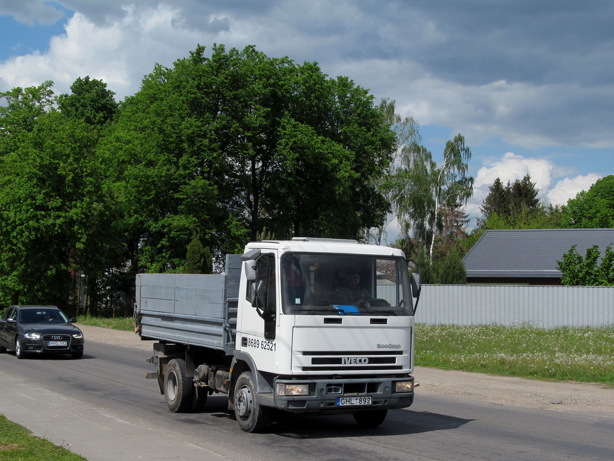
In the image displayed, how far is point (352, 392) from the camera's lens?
314 inches

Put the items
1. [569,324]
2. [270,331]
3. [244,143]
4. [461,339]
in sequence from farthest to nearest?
[244,143] → [569,324] → [461,339] → [270,331]

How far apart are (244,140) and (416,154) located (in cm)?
1948

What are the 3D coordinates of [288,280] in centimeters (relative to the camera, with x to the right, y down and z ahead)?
(-24, 65, 793)

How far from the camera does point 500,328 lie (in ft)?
89.0

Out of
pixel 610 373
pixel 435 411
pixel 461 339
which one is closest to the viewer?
pixel 435 411

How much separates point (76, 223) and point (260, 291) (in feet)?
126

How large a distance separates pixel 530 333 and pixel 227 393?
18.3m

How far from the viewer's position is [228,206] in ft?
139

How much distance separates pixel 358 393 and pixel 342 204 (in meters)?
34.5

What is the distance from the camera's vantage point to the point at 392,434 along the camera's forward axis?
8.68 metres

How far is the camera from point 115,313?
4832cm

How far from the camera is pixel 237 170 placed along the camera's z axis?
41904 mm

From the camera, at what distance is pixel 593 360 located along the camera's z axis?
54.2 ft

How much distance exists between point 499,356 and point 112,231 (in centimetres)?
3306

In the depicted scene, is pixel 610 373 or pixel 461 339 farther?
pixel 461 339

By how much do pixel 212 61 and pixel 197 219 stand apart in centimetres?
1014

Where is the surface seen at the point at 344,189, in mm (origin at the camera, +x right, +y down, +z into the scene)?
(2429, -2677, 40258)

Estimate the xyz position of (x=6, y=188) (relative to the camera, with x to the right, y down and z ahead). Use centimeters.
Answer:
(-2068, -287, 4227)

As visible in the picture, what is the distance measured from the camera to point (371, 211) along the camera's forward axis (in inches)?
1845

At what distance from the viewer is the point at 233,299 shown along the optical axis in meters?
8.85

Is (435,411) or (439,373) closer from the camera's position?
(435,411)
